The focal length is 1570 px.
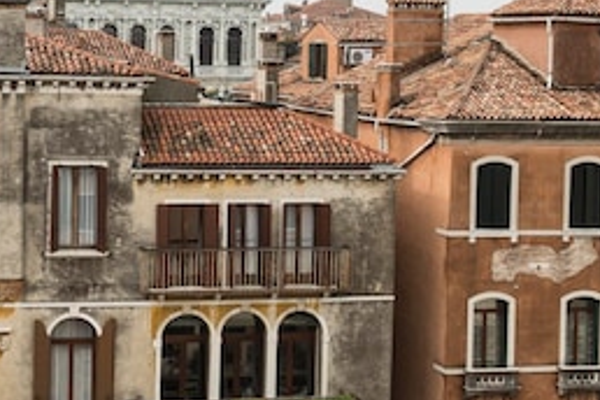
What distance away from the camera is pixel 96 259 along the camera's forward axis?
97.0 feet

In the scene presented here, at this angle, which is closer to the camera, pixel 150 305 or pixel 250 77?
pixel 150 305

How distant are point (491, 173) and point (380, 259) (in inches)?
112

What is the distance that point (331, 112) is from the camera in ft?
121

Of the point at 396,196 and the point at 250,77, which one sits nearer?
the point at 396,196

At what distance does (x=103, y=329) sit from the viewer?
29688mm

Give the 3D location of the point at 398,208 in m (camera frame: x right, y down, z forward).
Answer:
(2.11, 0.17, 34.10)

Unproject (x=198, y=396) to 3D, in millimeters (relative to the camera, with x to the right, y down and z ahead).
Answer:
(-1968, 3812, 30632)

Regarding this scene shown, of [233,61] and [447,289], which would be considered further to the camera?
[233,61]

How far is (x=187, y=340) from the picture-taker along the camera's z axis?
99.7 ft

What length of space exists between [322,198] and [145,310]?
409 cm

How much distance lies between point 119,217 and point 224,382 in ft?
12.8

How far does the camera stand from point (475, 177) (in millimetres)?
31604

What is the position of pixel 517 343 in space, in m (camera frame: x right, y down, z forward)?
(4.32, 2.85, 32.17)

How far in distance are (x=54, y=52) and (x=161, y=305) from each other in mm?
5267

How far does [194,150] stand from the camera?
30137 millimetres

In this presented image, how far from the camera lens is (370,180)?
31092 millimetres

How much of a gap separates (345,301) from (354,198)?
2.02 metres

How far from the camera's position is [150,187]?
97.5 feet

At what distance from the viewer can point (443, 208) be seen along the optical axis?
1245 inches

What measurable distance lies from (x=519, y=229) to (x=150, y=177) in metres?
7.62
